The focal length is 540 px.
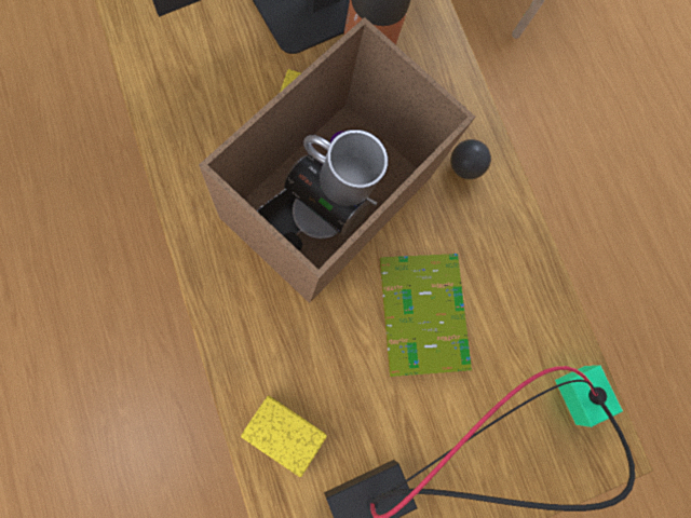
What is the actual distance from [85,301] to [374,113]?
0.956m

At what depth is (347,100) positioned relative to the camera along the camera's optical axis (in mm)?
915

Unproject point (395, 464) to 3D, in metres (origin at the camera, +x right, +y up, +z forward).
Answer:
(0.072, -0.296, 0.774)

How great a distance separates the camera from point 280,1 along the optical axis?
37.32 inches

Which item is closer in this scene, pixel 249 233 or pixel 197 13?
pixel 249 233

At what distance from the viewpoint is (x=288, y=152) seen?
87.2 centimetres

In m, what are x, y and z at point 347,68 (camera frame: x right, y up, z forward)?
(0.002, 0.281, 0.793)

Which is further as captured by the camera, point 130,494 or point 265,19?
point 130,494

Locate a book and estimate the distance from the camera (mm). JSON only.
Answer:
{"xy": [424, 314], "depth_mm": 856}

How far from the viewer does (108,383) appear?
1.364m

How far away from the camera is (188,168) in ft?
2.865

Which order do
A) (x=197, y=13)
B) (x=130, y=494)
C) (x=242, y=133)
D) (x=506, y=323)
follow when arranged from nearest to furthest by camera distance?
(x=242, y=133) → (x=506, y=323) → (x=197, y=13) → (x=130, y=494)

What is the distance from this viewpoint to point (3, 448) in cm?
130.5

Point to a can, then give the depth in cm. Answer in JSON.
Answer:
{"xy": [317, 200], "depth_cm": 78.3}

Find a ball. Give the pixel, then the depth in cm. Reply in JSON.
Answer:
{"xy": [470, 159], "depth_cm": 86.6}

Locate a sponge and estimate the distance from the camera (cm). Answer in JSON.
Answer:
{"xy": [284, 436], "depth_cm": 76.4}

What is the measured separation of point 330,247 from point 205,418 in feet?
2.422

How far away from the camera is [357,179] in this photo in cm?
77.8

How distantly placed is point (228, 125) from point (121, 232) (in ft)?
2.307

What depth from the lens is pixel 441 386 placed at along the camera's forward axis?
0.844 meters

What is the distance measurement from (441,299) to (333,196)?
0.254m
